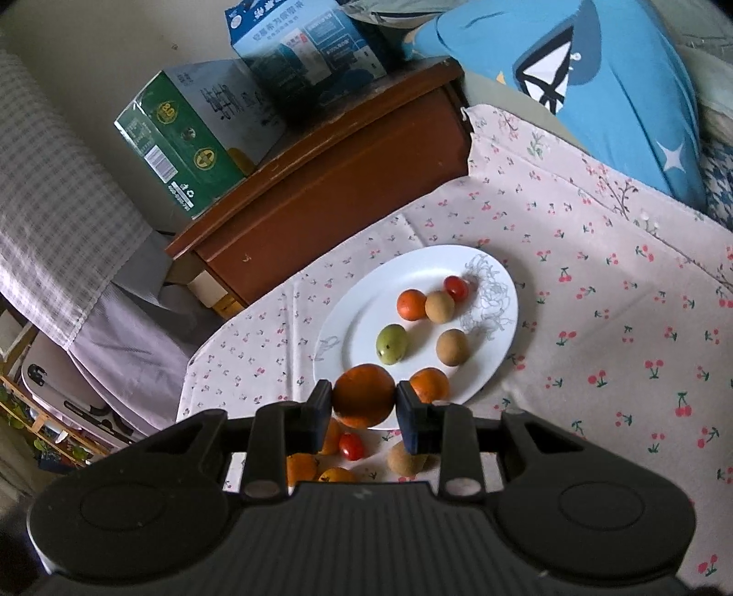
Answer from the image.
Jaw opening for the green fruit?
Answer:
The breadth of the green fruit is about 27 millimeters.
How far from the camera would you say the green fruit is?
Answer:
Seen from the camera, the green fruit lies at a depth of 286 millimeters.
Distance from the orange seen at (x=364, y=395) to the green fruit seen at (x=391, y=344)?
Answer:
A straight line from the green fruit to the orange would be 153 millimeters long.
